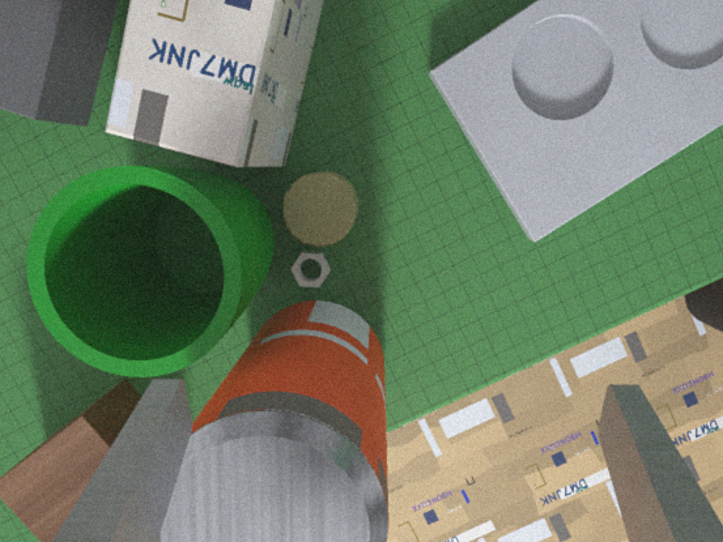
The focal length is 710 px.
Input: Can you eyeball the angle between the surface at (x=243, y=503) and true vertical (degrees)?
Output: 90
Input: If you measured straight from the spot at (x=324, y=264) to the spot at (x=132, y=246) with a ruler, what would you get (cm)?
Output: 7
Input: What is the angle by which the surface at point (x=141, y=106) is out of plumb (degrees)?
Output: 90
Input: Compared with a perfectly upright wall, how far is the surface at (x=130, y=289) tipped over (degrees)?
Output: 3
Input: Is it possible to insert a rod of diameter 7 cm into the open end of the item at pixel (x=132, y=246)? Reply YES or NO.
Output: NO
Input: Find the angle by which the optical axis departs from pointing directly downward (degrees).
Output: 9
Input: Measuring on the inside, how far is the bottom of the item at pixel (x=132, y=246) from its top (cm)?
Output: 8
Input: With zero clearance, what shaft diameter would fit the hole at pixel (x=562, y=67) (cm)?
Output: 4
